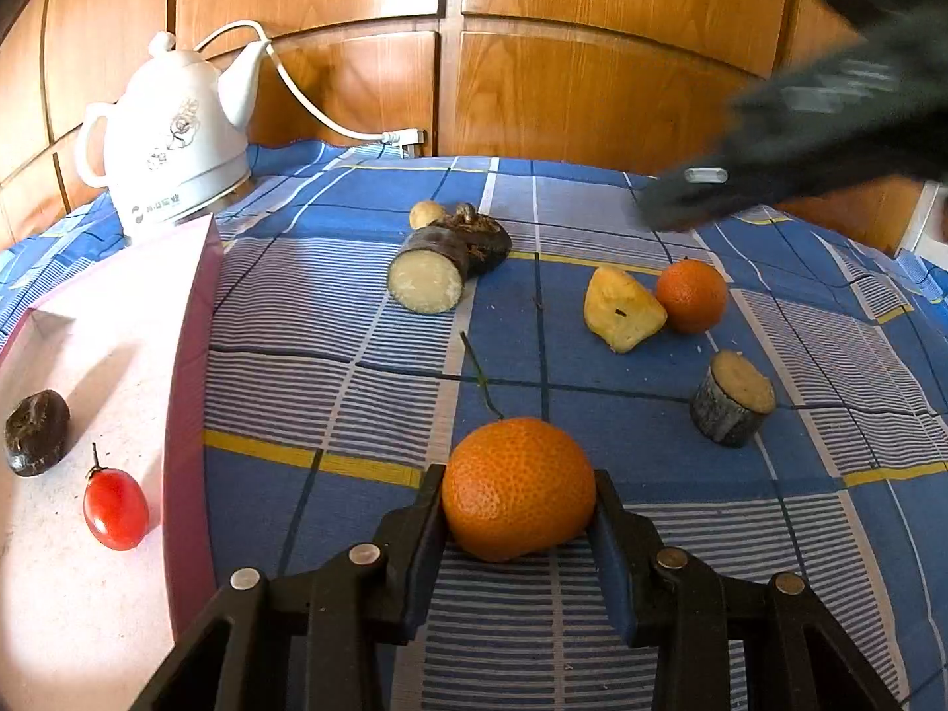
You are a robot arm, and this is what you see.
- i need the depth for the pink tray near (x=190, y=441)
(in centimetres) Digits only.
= 10.1
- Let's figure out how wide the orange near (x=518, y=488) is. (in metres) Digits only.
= 0.039
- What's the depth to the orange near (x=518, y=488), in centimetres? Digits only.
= 9.0
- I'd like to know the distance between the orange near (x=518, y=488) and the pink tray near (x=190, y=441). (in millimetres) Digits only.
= 110
